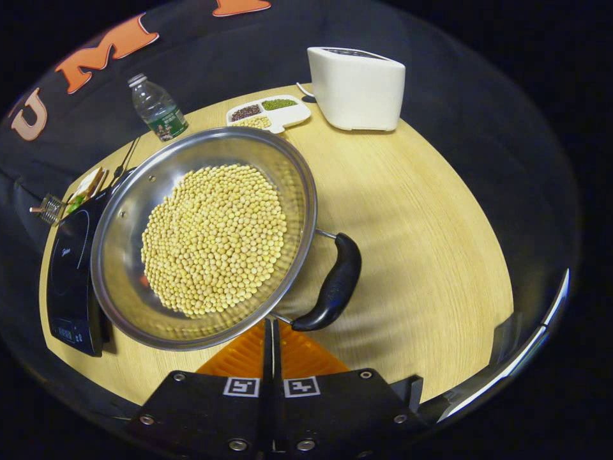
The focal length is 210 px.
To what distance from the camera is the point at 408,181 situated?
231mm

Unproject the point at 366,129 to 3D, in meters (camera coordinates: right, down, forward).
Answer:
(0.100, -0.176, 0.276)

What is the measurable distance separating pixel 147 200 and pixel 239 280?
0.187 meters

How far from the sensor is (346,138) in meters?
0.281

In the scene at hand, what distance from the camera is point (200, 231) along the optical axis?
8.01 inches

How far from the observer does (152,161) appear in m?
0.203

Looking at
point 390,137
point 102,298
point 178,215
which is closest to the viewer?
point 102,298

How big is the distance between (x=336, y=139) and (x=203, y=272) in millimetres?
272

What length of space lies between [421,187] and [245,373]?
0.885 feet

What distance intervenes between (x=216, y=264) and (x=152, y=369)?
185 mm

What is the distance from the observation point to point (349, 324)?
16.0cm

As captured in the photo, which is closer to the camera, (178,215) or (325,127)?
(178,215)

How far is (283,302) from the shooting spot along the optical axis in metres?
0.176

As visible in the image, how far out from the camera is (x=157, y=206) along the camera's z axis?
0.220 metres

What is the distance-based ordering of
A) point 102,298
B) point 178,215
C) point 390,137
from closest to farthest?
point 102,298
point 178,215
point 390,137

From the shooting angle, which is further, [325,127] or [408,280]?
[325,127]

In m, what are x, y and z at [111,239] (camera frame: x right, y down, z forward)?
(-0.248, 0.013, 0.173)

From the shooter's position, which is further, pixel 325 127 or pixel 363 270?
pixel 325 127

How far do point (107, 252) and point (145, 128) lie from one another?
55.8 cm

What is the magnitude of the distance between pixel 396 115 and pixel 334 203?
205 millimetres

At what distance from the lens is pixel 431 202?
214mm

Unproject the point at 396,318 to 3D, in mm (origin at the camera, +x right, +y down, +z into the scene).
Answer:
(85, 88, 158)

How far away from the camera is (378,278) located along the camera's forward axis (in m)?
0.179
